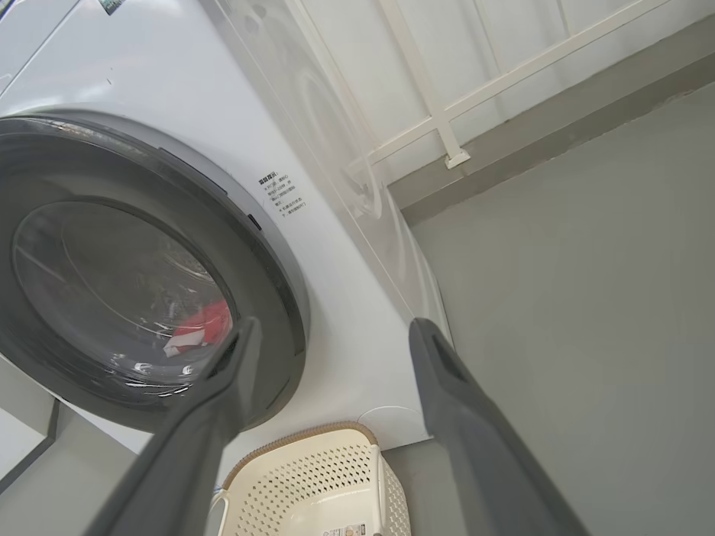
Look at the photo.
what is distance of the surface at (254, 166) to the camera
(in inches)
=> 14.7 in.
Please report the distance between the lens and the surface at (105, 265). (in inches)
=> 20.0 in.
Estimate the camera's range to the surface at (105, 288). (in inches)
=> 21.2 in.
